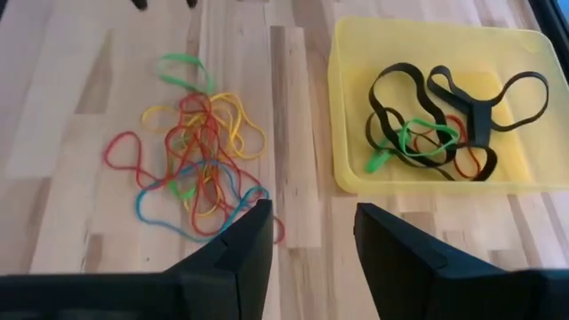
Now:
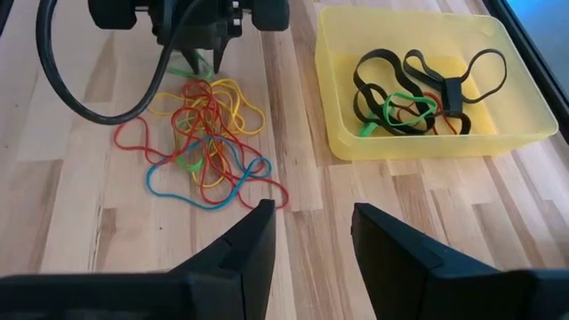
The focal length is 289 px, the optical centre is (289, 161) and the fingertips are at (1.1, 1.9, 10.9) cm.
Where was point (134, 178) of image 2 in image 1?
[124, 202]
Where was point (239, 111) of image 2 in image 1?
[239, 131]
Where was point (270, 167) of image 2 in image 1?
[268, 197]
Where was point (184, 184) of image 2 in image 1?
[175, 212]
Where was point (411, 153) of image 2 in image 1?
[424, 189]
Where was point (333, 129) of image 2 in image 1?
[340, 158]
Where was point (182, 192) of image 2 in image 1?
[173, 220]
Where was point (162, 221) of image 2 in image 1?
[149, 252]
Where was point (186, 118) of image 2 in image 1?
[181, 138]
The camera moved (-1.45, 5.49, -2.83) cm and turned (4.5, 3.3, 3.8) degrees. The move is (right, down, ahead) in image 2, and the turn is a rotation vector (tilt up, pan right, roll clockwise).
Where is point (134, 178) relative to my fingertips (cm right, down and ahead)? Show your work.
Match in image 1: (124, 202)
Lens distortion: small
Without the rotation = (124, 202) rotated by (-4.5, -3.3, -3.8) degrees = (102, 239)
Shift in y = 239 − 178 = 61 px
Pixels from centre = 239 − 161 = 78 px
Depth = (focal length × move down − pixels from centre × move ahead) ÷ shift = (289 × 5.49 − 78 × (-2.83)) ÷ 61 = (1586.61 − (-220.74)) ÷ 61 = 1807.35 ÷ 61 = 29.6 cm
Right of the camera ≈ -16.0 cm
Down from the camera ≈ 1.8 cm
From the fingertips = (right, down, depth) − fingertips = (-16.0, 1.8, 29.6) − (1.1, 1.9, 10.9) = (-17.1, -0.1, 18.7) cm
Between the fingers? no
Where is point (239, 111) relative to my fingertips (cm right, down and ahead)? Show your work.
Match in image 1: (239, 131)
Lens distortion: small
Without the rotation = (239, 131) rotated by (-4.5, -3.3, -3.8) degrees = (221, 158)
Shift in y = 158 − 111 = 47 px
Pixels from centre = 158 − 161 = -3 px
Depth = (focal length × move down − pixels from centre × move ahead) ÷ shift = (289 × 5.49 − (-3) × (-2.83)) ÷ 47 = (1586.61 − 8.49) ÷ 47 = 1578.12 ÷ 47 = 33.6 cm
Right of the camera = (x − centre x) × depth ÷ focal length = (239 − 289) × 33.6 ÷ 289 = -5.8 cm
Down from the camera = (y − centre y) × depth ÷ focal length = (111 − 161) × 33.6 ÷ 289 = -5.8 cm
From the fingertips = (right, down, depth) − fingertips = (-5.8, -5.8, 33.6) − (1.1, 1.9, 10.9) = (-6.9, -7.7, 22.7) cm
Between the fingers? no
